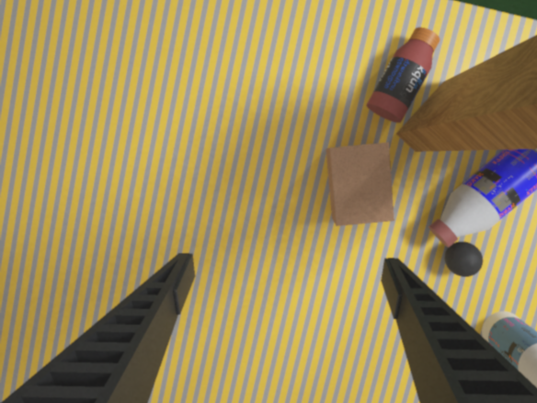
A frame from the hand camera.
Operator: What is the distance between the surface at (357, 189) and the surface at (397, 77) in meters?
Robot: 0.123
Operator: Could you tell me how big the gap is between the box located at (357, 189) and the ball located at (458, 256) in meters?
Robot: 0.081
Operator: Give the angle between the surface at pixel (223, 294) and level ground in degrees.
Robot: 0
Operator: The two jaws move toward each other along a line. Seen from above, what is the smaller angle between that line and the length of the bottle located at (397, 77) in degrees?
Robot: 63
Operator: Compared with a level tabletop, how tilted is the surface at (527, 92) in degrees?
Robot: 90
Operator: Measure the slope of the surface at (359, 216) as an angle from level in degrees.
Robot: 0
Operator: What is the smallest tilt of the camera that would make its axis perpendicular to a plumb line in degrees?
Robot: 81
